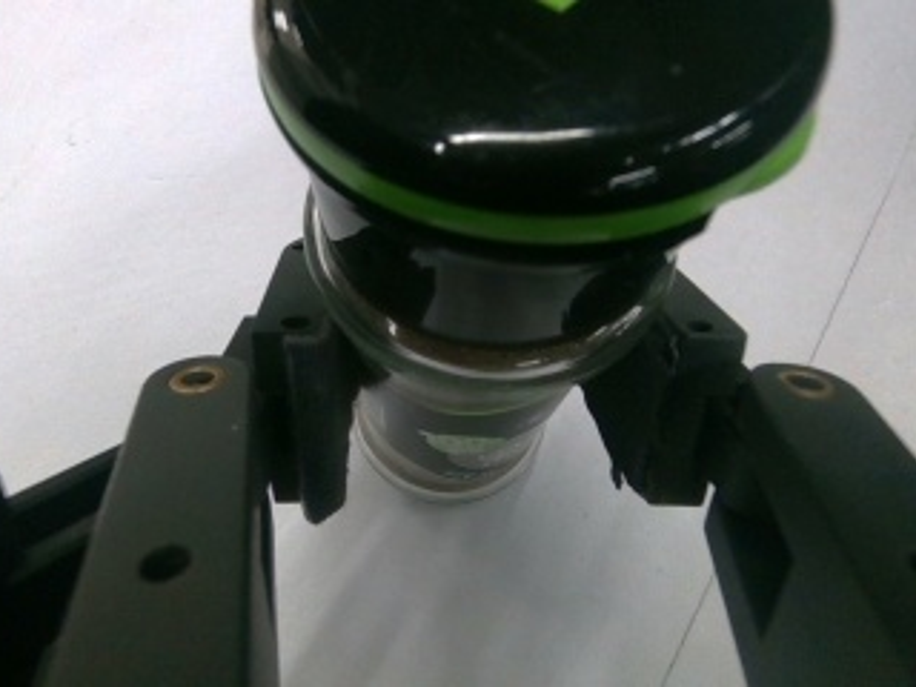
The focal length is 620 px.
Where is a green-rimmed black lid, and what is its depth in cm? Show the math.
Position in the image: (525, 121)
Edge pixels: (279, 121), (808, 121)
Size in the image = 808 - 279 = 529 px
Real size ≈ 3.3 cm
Depth = focal length * real size / size in the image = 620 * 3.3 / 529 = 3.9 cm
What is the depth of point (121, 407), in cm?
14.1
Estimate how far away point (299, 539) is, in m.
0.13
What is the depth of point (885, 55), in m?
0.19
